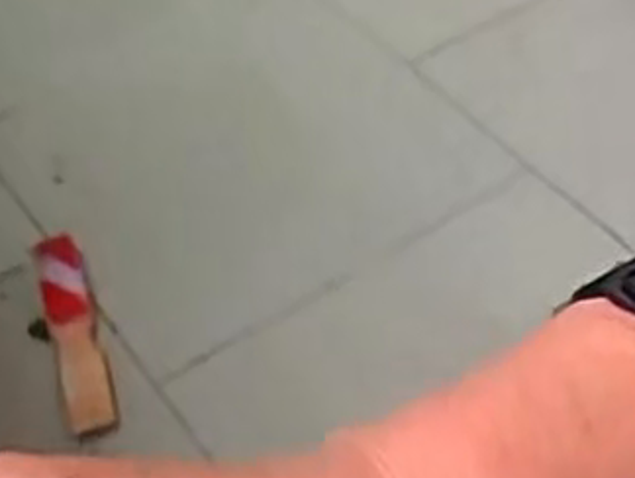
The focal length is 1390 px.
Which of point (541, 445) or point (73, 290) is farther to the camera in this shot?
point (73, 290)

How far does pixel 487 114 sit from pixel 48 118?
17.27 inches

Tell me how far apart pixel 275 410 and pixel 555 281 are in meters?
0.278

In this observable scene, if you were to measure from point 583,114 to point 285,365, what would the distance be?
43.6 cm

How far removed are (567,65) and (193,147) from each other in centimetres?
40.0

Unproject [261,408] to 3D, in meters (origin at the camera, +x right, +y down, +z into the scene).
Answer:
(-0.046, 0.140, 1.165)

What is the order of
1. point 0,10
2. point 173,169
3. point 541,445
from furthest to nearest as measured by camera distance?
point 0,10 → point 173,169 → point 541,445

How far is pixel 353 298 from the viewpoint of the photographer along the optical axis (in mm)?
1259

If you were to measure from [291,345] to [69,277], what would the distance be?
20.3 centimetres

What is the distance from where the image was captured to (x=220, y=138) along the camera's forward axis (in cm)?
136.7

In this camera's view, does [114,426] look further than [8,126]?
No

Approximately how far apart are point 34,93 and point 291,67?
0.265 m

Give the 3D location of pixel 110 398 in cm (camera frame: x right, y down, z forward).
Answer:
(-16.5, 12.8, 113.4)

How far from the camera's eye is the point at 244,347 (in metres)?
1.203

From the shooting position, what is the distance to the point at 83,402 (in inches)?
44.44

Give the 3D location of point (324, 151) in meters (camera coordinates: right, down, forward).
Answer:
(0.007, -0.085, 1.362)

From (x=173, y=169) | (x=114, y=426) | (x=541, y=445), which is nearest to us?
(x=541, y=445)

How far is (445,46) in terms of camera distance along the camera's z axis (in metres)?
1.390

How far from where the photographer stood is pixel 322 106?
1.366 metres

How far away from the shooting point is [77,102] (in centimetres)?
141.1

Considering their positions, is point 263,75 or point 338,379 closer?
point 338,379

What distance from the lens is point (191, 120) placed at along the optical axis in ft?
4.512

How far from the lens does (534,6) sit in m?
1.515
